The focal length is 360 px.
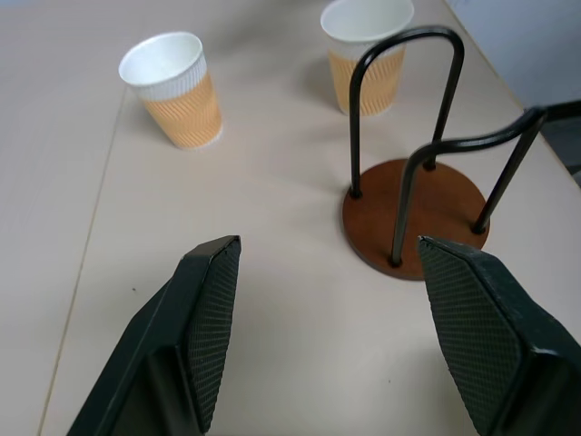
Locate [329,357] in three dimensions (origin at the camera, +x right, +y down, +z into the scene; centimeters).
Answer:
(2.5, 8.9, 23.1)

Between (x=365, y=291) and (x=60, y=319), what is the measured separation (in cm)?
23.7

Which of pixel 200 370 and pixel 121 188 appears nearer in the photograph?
pixel 200 370

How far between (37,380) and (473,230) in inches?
13.02

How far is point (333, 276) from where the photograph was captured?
0.258m

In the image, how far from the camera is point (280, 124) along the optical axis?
0.345 meters

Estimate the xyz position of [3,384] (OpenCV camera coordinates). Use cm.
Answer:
(-21.2, 12.2, 26.0)

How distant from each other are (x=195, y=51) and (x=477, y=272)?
12.06 inches

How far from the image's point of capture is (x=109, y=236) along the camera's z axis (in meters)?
0.311

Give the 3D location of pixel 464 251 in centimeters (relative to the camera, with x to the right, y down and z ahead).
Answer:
(4.1, 0.7, 8.4)

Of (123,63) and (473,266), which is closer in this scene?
(473,266)

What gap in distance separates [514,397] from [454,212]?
0.213 m

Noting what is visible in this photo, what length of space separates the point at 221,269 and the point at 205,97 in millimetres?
264

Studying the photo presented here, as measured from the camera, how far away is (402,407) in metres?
0.210

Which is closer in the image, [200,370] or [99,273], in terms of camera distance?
[200,370]

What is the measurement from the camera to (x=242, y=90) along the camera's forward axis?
38.1 cm

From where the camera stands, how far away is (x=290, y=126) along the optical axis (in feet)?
1.120

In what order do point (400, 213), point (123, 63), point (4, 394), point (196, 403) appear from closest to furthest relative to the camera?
point (196, 403)
point (400, 213)
point (4, 394)
point (123, 63)

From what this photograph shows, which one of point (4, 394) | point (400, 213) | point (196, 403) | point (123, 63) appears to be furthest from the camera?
point (123, 63)

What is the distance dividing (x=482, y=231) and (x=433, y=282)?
0.174 m

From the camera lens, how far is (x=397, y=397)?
8.41 inches

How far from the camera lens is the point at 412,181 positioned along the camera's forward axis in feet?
0.578

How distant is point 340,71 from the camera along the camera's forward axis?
29.3 centimetres
